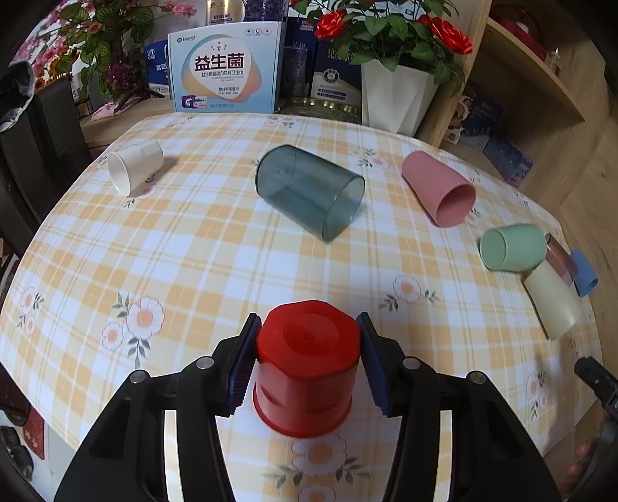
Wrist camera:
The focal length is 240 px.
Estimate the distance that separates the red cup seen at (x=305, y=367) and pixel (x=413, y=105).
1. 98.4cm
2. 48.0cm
2
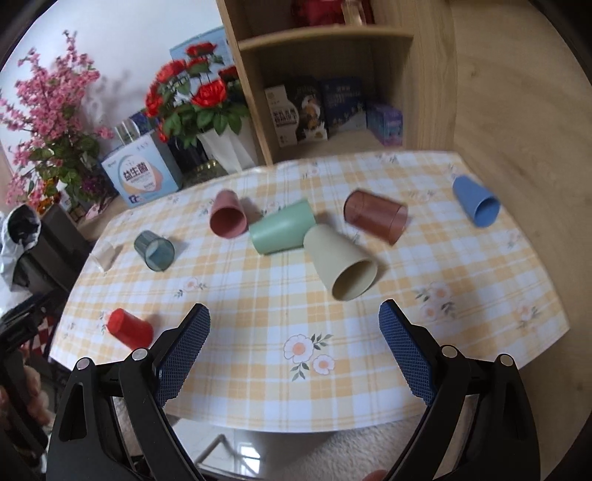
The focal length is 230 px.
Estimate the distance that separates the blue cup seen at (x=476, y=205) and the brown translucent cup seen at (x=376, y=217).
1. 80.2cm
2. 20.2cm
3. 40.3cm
2
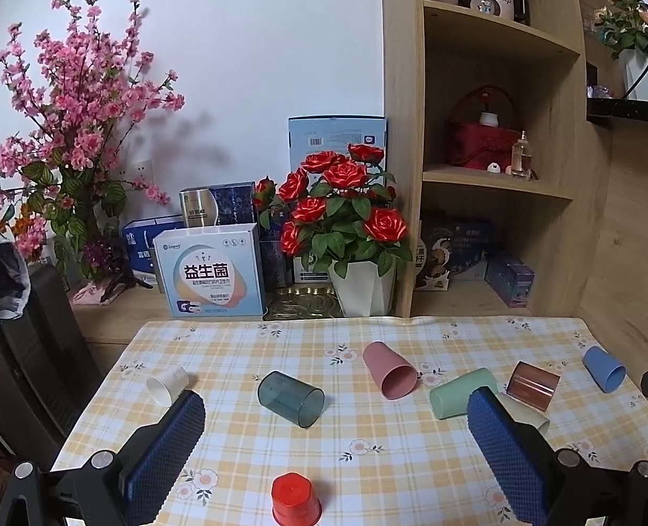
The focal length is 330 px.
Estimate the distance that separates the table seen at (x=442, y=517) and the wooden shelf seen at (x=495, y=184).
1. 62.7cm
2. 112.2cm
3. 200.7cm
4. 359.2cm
1
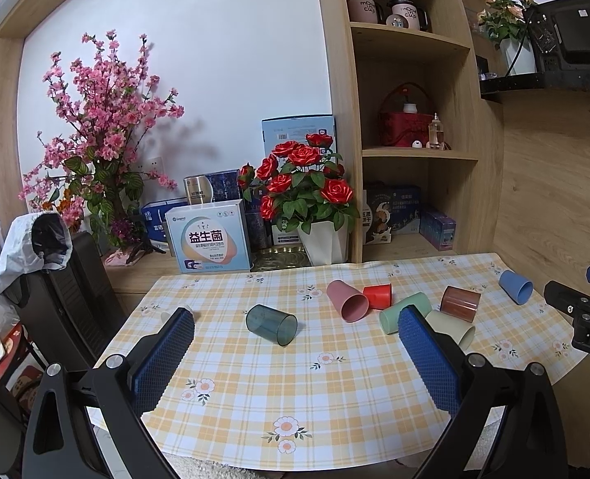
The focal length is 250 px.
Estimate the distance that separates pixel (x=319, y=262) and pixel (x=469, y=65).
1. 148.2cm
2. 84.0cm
2
